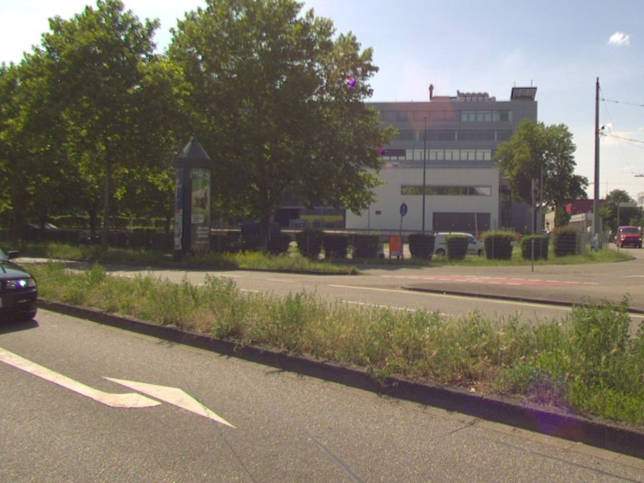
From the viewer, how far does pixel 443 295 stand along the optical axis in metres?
15.8

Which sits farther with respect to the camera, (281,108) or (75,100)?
(281,108)

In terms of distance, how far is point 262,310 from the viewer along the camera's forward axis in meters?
8.89

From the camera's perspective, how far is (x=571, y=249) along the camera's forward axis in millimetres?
34348

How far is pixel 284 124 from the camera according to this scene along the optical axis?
3472 cm

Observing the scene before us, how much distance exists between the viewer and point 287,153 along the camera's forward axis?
1732 inches

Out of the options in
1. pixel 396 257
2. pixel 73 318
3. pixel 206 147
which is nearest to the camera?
pixel 73 318

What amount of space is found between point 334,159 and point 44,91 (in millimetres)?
15417

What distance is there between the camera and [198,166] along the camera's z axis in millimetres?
28182

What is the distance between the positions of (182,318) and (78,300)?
10.7 ft

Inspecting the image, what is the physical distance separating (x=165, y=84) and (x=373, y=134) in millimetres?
13933

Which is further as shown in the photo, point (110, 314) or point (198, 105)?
point (198, 105)

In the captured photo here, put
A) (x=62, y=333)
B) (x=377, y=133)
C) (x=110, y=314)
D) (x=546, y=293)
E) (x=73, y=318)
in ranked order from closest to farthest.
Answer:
1. (x=62, y=333)
2. (x=110, y=314)
3. (x=73, y=318)
4. (x=546, y=293)
5. (x=377, y=133)

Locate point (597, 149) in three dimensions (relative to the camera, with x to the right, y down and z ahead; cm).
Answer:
(1608, -519, 3574)

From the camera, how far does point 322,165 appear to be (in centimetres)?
3880

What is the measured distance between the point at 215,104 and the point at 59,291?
25.6 metres

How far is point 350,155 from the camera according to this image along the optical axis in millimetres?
40340

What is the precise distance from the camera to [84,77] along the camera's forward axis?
3382 centimetres

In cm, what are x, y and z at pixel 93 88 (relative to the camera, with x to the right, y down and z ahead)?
(-1054, -701, 3160)

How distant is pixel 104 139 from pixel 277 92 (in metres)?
9.77

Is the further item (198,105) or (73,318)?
(198,105)

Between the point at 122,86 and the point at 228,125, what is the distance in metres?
5.77

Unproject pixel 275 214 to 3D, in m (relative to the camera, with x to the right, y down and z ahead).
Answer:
(-2.89, -1.75, 42.65)
